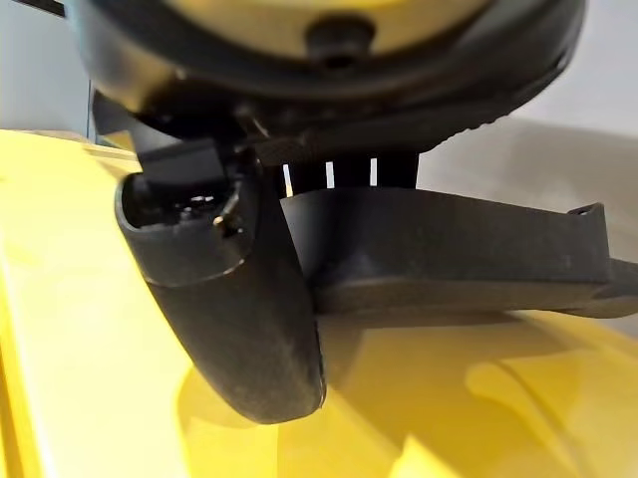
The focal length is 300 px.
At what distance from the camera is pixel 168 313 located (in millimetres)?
61

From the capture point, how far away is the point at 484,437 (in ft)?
0.424

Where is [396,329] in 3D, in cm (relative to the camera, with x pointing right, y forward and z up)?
(4.5, 17.4, -4.6)

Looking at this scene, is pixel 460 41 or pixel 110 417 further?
pixel 110 417

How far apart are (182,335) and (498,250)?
9.7cm

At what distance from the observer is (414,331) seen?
6.97 inches

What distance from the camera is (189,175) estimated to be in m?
0.058

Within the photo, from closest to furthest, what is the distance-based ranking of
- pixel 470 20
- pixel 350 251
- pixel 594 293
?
pixel 470 20 < pixel 350 251 < pixel 594 293

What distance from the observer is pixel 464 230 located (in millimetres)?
94

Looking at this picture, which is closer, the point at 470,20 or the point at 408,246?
the point at 470,20

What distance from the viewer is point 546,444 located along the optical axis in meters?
0.132

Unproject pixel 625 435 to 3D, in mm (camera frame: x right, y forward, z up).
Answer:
(151, 144, -92)

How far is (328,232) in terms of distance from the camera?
84mm

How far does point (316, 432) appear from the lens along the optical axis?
11.6cm

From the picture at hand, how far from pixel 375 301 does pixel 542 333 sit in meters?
0.191

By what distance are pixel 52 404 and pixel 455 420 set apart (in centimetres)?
15.6

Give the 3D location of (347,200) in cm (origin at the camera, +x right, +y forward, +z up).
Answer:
(0.8, 8.7, 1.4)

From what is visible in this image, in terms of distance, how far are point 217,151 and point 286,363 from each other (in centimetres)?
5.1

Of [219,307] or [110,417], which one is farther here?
[110,417]

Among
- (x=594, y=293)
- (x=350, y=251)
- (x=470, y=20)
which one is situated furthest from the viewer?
(x=594, y=293)

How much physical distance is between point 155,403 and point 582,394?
0.701 ft

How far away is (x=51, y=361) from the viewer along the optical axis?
0.114 m

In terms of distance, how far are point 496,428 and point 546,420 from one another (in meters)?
0.032
